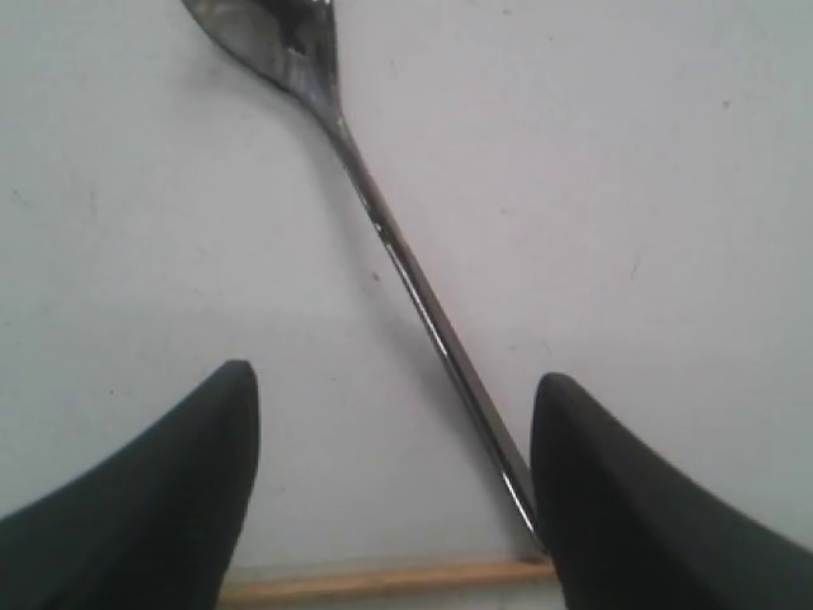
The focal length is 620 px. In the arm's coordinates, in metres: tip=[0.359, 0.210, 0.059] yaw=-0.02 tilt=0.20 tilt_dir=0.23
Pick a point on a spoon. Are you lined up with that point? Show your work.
Spoon: at (283, 38)
Where the gripper would land: (361, 331)
Error right in the picture ~ -0.018 m
Error up in the picture ~ 0.075 m
Picture right, in the arm's axes = (cos(yaw), sin(yaw)) = (cos(-0.02), sin(-0.02)) = (1.000, -0.020)
Picture up, in the arm's axes = (-sin(yaw), cos(yaw)) = (0.020, 1.000)
Move = error right * picture right + error up * picture up = -0.018 * (1.000, -0.020) + 0.075 * (0.020, 1.000) = (-0.016, 0.075) m
Target = tip + move = (0.359, 0.210) + (-0.016, 0.075) = (0.343, 0.285) m
Length of the move = sqrt((-0.016)**2 + 0.075**2) = 0.077 m
Lined up (within 0.02 m)? 0.077 >= 0.02, so no
